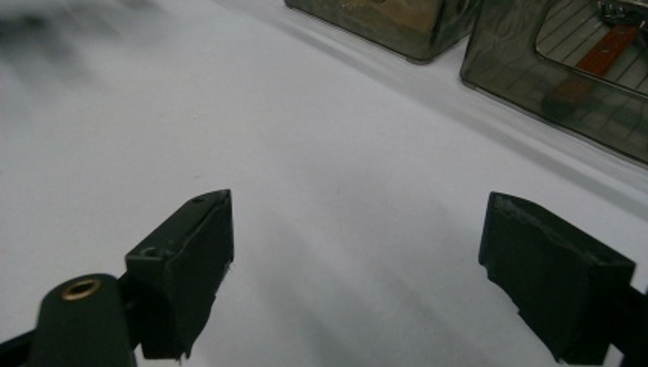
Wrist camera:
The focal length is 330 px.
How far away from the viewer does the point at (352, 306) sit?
123 mm
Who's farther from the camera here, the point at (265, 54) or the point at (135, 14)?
the point at (135, 14)
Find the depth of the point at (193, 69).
233 mm
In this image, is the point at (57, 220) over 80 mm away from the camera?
yes
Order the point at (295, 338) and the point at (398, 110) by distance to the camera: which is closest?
the point at (295, 338)
